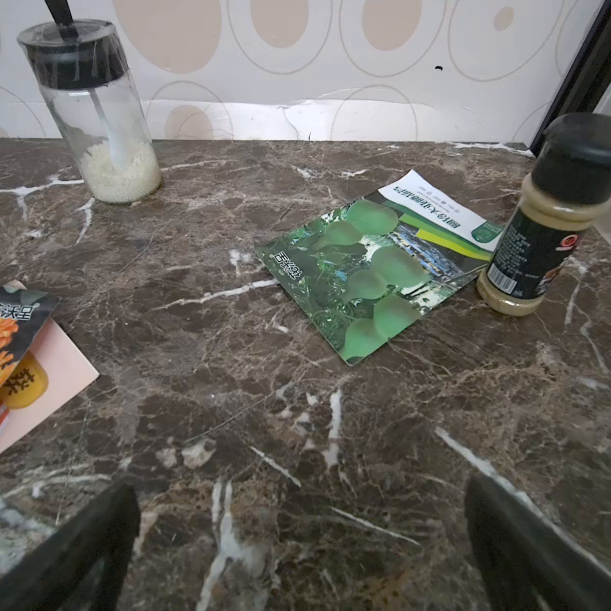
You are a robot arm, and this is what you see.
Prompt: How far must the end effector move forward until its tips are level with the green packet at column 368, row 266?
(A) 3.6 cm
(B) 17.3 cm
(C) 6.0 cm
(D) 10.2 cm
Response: B

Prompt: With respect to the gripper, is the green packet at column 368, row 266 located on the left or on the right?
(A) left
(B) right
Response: B

